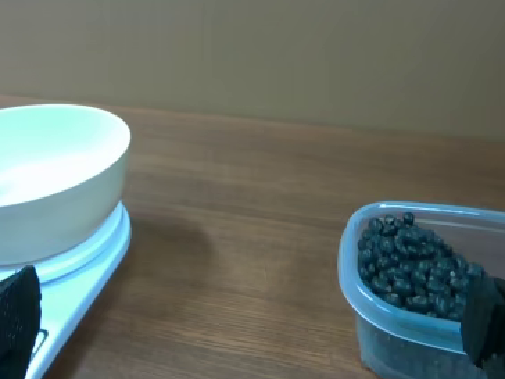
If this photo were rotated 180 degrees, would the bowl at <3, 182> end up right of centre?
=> yes
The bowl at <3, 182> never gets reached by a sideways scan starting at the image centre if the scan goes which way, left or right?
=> right
